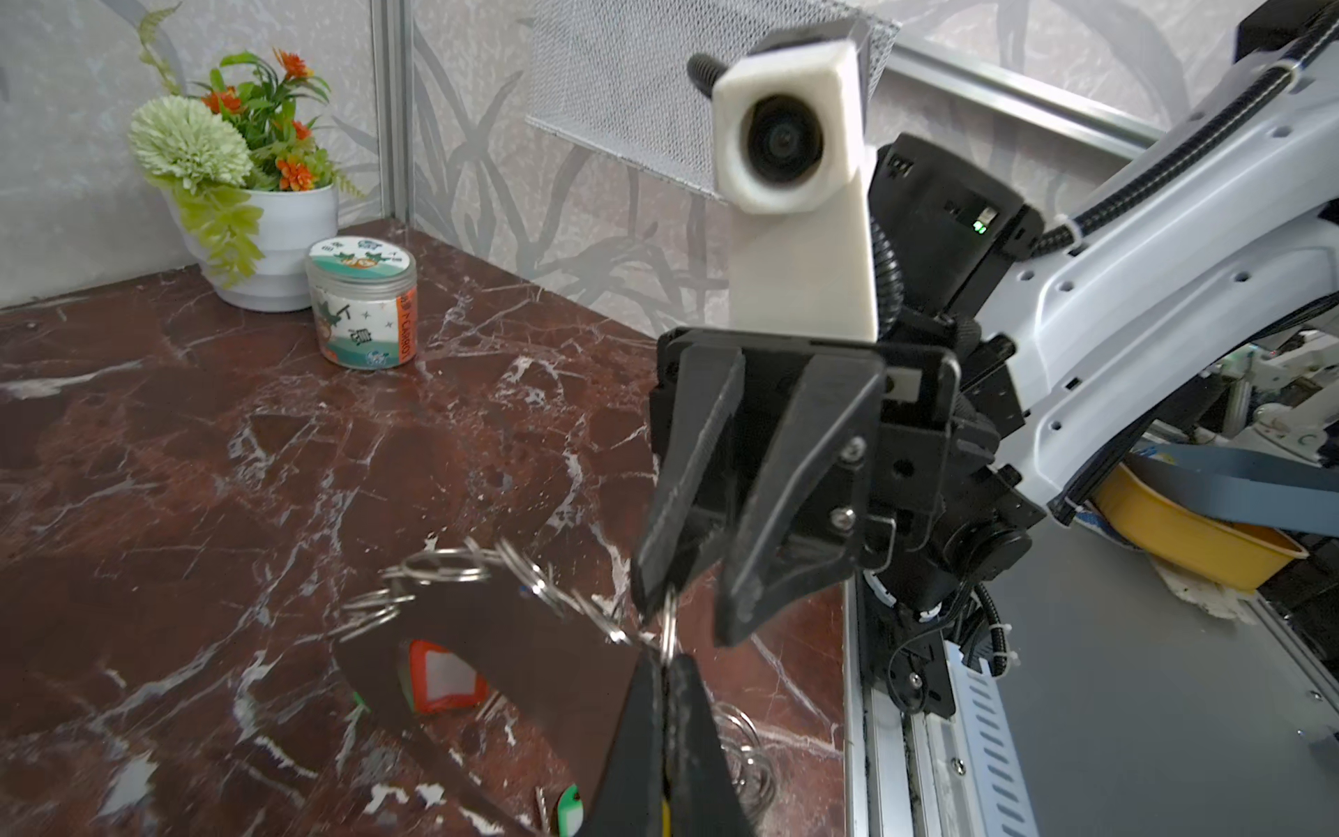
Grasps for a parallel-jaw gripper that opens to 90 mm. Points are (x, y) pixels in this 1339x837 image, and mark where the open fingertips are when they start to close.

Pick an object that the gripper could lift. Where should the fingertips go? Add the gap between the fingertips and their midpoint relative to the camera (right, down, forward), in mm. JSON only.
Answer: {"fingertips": [[324, 681], [421, 625]], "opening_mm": 51, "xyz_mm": [-167, 126, 269]}

